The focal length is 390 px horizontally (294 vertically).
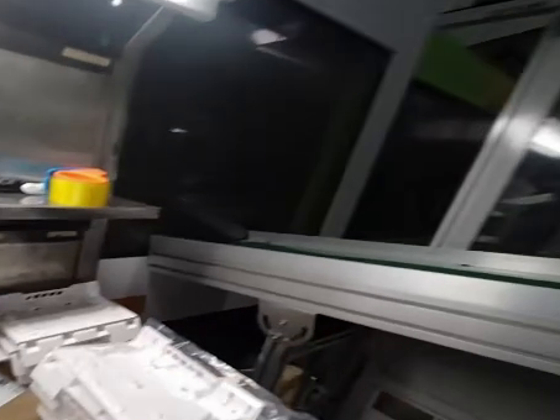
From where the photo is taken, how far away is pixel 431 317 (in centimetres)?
61.9

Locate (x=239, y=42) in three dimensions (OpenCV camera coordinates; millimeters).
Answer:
(-154, -757, 1474)

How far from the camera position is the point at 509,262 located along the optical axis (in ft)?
3.25

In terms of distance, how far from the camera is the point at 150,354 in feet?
1.63

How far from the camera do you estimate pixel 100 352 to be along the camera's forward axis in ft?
1.51

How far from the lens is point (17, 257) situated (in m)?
0.60

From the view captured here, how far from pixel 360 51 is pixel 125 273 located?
44.11 inches

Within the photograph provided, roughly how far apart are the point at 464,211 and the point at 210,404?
77.7cm

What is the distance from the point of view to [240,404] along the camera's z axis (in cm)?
43.0

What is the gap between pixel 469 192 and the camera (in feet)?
3.30

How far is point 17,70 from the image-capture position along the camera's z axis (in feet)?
1.72

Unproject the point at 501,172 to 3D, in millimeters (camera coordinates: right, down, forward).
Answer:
(388, -86, 985)

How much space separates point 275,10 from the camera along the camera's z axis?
1.39m

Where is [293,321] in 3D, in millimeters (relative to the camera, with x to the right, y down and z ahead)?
(21, 257, 710)
